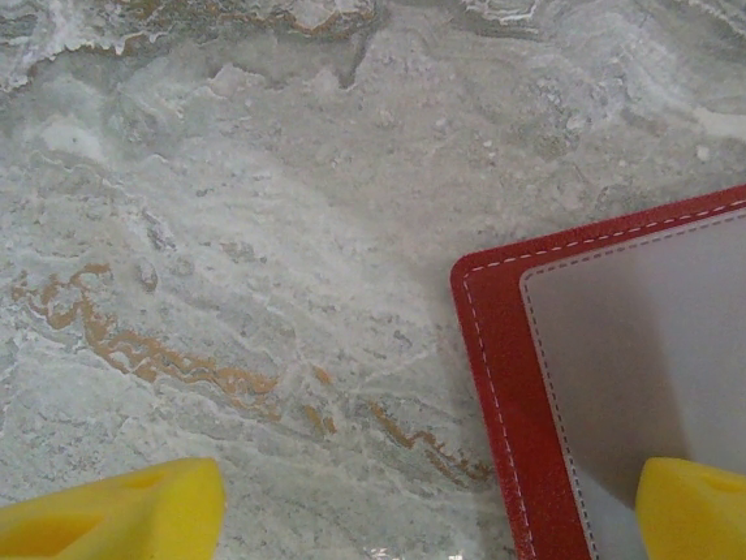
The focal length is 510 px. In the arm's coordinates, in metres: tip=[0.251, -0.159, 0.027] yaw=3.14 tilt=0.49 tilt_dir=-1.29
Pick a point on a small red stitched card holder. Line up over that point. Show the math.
Small red stitched card holder: at (667, 330)
Going straight down, the gripper lands at: (440, 464)
Offset right in the picture ≈ 0.045 m
Offset up in the picture ≈ 0.028 m
Picture right, in the arm's axes = (cos(yaw), sin(yaw)) = (cos(3.14), sin(3.14)) = (-1.000, 0.002)
Picture up, in the arm's axes = (-sin(yaw), cos(yaw)) = (-0.002, -1.000)
Move = offset right × picture right + offset up × picture up = 0.045 × (-1.000, 0.002) + 0.028 × (-0.002, -1.000) = (-0.045, -0.028) m
Goal = tip + move = (0.251, -0.159) + (-0.045, -0.028) = (0.206, -0.187) m
Distance to move = √((-0.045)² + (-0.028)²) = 0.053 m
Lined up to begin with (within 0.02 m)? 0.053 ≥ 0.02, so no
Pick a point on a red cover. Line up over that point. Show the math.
Red cover: at (553, 555)
Going straight down, the gripper lands at: (440, 464)
Offset right in the picture ≈ 0.023 m
Offset up in the picture ≈ -0.017 m
Picture right, in the arm's axes = (cos(yaw), sin(yaw)) = (cos(3.14), sin(3.14)) = (-1.000, 0.002)
Picture up, in the arm's axes = (-sin(yaw), cos(yaw)) = (-0.002, -1.000)
Move = offset right × picture right + offset up × picture up = 0.023 × (-1.000, 0.002) + (-0.017) × (-0.002, -1.000) = (-0.023, 0.017) m
Goal = tip + move = (0.251, -0.159) + (-0.023, 0.017) = (0.228, -0.142) m
Distance to move = √((-0.023)² + 0.017²) = 0.029 m
Lined up to begin with (within 0.02 m)? 0.029 ≥ 0.02, so no
